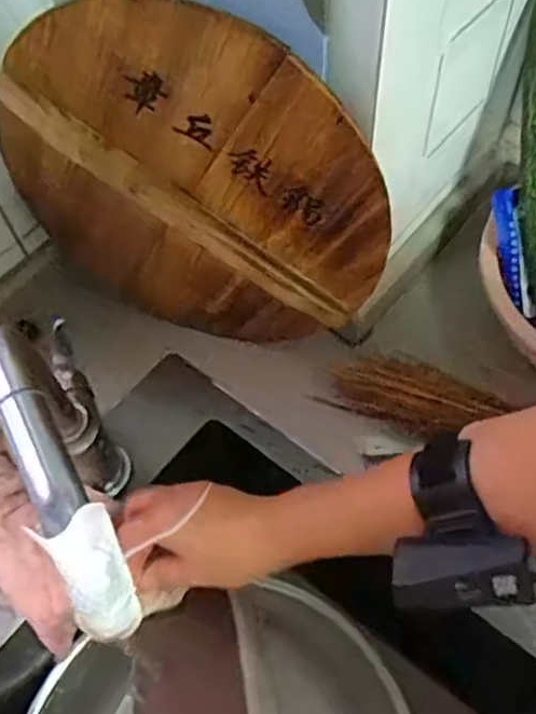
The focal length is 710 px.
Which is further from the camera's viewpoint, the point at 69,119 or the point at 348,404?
the point at 348,404

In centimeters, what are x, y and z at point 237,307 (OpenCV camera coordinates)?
(-2.6, -4.2, 60.7)

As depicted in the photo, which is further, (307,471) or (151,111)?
(307,471)

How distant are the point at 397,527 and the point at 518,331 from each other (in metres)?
0.221

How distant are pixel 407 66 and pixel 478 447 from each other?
10.49 inches

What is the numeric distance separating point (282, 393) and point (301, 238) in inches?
6.26

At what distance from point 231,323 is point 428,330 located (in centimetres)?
18.1

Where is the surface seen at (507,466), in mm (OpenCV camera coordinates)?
(124, 57, 367)

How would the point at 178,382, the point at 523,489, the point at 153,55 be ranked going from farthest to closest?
1. the point at 178,382
2. the point at 153,55
3. the point at 523,489

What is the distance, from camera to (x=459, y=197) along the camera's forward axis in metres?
0.661

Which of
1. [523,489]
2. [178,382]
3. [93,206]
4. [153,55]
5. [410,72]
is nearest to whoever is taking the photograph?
[523,489]

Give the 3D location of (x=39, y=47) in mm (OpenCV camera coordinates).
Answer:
(-150, -203, 458)

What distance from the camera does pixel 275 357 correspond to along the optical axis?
63.4 centimetres

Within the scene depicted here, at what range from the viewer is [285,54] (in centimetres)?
40.3

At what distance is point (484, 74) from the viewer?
1.855 ft

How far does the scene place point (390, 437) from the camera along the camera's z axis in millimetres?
582

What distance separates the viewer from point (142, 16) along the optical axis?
1.364 feet

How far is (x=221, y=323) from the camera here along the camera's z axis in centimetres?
62.7

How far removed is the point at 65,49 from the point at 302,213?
0.621ft

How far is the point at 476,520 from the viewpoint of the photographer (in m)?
0.378

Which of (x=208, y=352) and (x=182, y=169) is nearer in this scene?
(x=182, y=169)

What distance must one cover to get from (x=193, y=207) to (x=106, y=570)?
0.935 ft

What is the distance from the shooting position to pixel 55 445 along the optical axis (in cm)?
34.4
